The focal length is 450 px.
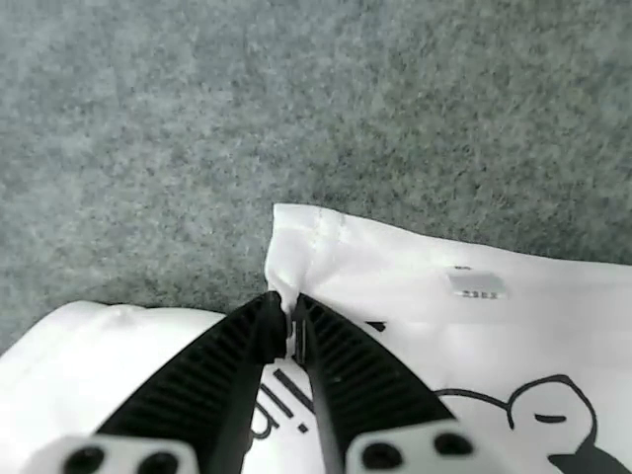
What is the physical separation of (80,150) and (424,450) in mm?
120

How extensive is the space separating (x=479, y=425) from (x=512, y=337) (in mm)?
29

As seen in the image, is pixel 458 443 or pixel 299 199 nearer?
pixel 458 443

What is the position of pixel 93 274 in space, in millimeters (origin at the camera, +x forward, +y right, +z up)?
(142, -66, -13)

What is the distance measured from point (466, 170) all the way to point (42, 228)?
129 mm

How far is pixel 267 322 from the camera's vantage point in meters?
0.12

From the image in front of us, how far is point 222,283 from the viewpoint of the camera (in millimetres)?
141

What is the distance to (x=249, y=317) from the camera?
12.0cm

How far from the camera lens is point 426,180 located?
0.431ft

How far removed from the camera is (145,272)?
141 mm

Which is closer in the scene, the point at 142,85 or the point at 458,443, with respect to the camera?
the point at 458,443

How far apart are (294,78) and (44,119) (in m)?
0.07

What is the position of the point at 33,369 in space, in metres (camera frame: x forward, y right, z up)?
(0.138, -0.083, -0.042)

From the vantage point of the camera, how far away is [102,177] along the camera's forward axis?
0.442 ft

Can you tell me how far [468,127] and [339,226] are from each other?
0.05 m

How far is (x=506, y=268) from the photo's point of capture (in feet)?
0.43

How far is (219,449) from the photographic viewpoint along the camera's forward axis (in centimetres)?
7.9

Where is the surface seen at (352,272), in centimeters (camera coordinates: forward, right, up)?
(13.1, 1.4, -1.2)

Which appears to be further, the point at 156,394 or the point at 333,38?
the point at 333,38

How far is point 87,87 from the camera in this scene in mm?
129

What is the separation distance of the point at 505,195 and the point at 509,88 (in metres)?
0.03
